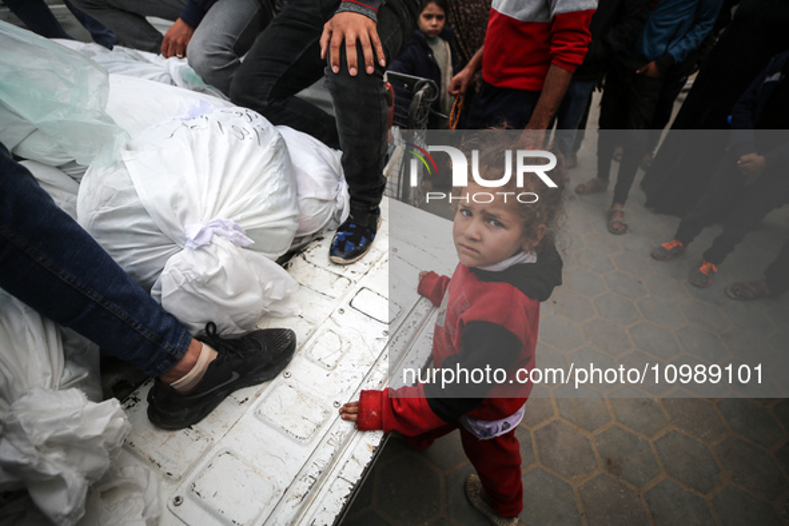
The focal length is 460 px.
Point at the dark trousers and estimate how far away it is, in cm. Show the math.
Pixel: (625, 124)
Edge pixels: (614, 202), (632, 70)
Size in pixels = sqrt((632 - 614)^2 + (202 - 70)^2) = 133 px
Physical size: about 56.8 cm
Depth = focal length * physical size / size in pixels = 460 * 56.8 / 133 = 196.5 cm
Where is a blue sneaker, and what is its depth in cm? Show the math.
Pixel: (354, 236)
Edge pixels: (334, 262), (378, 208)
Size in pixels = sqrt((378 - 334)^2 + (262 - 208)^2) = 70 px
Physical size: about 19.1 cm
Depth = focal length * physical size / size in pixels = 460 * 19.1 / 70 = 125.5 cm
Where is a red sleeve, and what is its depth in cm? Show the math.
Pixel: (397, 411)
Edge pixels: (359, 409), (445, 422)
Size in pixels = sqrt((445 - 359)^2 + (422 - 409)^2) = 87 px
Physical size: about 17.5 cm
Depth = focal length * physical size / size in pixels = 460 * 17.5 / 87 = 92.5 cm
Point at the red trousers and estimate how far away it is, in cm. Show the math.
Pixel: (487, 465)
Edge pixels: (439, 427), (522, 491)
Size in pixels = sqrt((522 - 439)^2 + (491 - 427)^2) = 105 px
Physical size: about 22.8 cm
Depth = focal length * physical size / size in pixels = 460 * 22.8 / 105 = 99.9 cm
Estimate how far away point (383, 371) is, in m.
1.03
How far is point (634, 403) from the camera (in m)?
1.42
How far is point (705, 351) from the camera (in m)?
1.60
